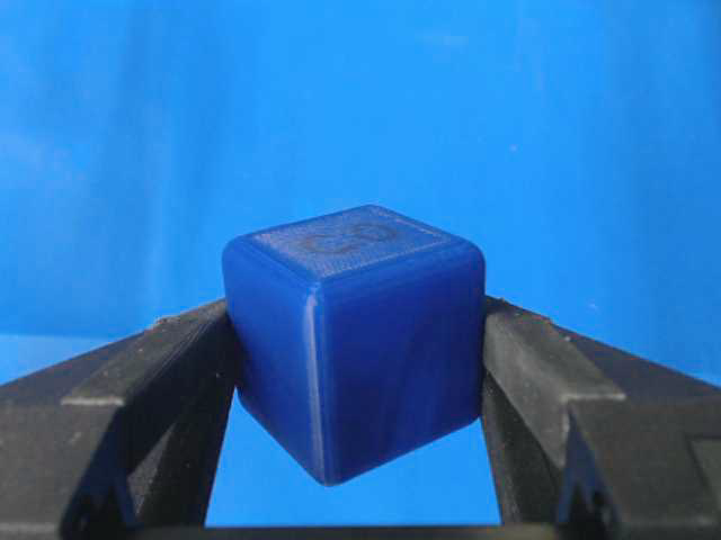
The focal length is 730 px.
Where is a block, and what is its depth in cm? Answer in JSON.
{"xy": [355, 339], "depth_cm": 11.6}
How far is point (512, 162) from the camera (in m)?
0.452
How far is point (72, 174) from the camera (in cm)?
42.4
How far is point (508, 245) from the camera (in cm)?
43.3
